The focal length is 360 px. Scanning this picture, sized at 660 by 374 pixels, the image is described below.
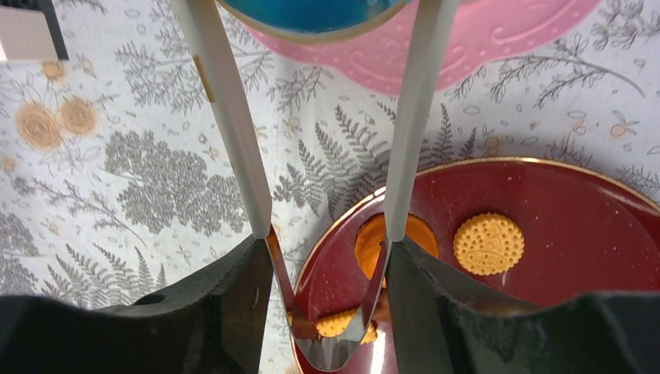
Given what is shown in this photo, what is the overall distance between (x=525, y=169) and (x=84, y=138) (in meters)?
0.338

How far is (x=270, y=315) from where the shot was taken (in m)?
0.323

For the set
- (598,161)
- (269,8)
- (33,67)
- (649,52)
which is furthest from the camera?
(33,67)

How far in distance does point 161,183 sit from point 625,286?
37.0 cm

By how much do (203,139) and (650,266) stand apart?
344 mm

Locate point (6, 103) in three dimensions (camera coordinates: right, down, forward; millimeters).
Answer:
(-266, -68, 289)

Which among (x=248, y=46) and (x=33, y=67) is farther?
(x=33, y=67)

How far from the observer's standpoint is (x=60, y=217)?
0.320 meters

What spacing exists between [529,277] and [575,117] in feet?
0.399

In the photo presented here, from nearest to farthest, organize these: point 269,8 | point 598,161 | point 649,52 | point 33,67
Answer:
point 269,8, point 649,52, point 598,161, point 33,67

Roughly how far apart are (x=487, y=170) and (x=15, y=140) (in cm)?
38.1

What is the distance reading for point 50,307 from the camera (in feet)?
0.113

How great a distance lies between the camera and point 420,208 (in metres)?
0.262

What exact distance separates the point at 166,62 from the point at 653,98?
32.8 cm

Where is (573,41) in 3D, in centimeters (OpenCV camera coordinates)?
(15.1, -9.0, 21.8)

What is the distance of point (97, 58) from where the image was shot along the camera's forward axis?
0.265m

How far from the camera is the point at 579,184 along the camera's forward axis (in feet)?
0.781

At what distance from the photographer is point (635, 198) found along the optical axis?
8.67 inches

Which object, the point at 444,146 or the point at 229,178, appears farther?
the point at 229,178

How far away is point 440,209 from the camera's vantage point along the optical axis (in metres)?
0.260

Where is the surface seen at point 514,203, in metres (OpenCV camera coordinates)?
(0.132, 0.012, 0.252)

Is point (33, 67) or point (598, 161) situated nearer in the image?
point (598, 161)

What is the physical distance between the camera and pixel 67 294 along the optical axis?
0.351 m
